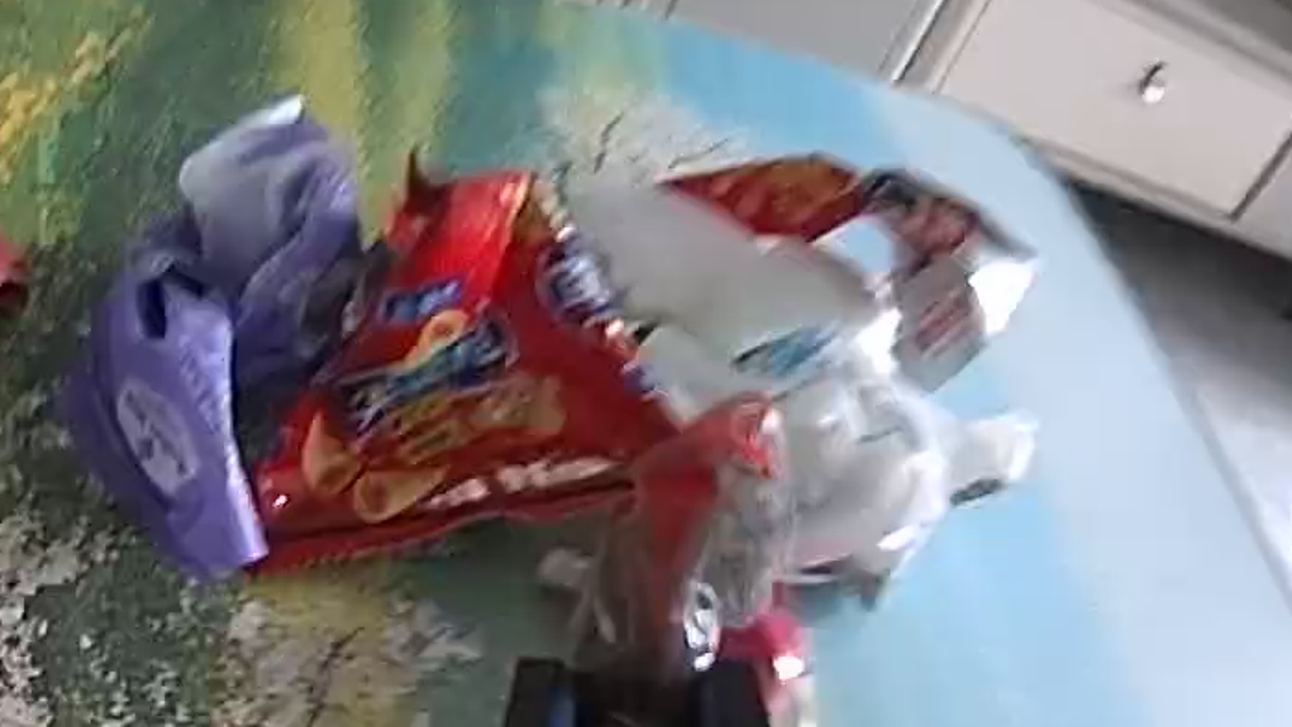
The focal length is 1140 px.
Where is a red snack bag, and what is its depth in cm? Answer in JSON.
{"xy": [484, 387], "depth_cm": 21.7}
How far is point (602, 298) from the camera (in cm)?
21.5
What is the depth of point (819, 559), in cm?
21.5
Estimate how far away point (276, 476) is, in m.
0.20
